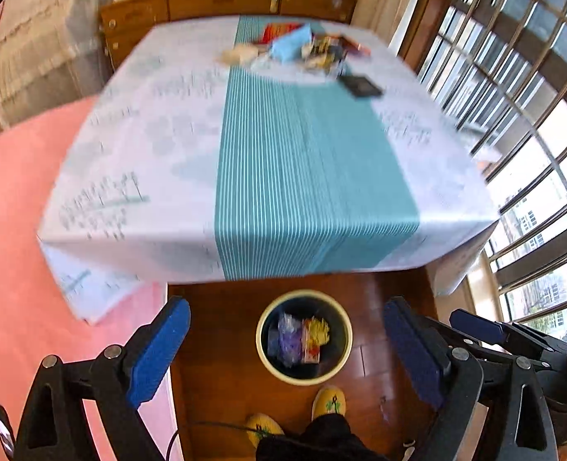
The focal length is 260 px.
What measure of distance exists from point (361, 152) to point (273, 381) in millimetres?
737

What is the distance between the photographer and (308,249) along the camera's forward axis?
289mm

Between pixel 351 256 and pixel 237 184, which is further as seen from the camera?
pixel 351 256

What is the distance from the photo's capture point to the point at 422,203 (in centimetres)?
28.0

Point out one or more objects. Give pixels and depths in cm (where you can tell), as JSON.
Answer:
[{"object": "table", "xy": [161, 136], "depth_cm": 28.2}, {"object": "wooden sideboard", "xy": [223, 4]}, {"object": "round bin", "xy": [265, 339]}]

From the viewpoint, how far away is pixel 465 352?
65 mm

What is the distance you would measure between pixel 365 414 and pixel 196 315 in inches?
27.14

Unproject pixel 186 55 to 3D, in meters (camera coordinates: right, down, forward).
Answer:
(-0.192, -0.345, 0.389)

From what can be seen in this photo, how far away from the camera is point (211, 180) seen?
0.26 meters

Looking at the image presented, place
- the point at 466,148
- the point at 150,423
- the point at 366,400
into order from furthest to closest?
the point at 366,400 > the point at 466,148 > the point at 150,423

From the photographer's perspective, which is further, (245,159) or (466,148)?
(466,148)

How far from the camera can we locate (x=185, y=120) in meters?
0.30

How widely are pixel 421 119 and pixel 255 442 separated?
926 mm

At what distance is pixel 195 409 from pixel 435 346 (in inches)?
33.92

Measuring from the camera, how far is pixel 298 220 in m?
0.25

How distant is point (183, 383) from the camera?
0.68 meters

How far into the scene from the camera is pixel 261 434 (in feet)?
1.93

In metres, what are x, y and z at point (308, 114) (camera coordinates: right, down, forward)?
(0.035, -0.161, 0.326)
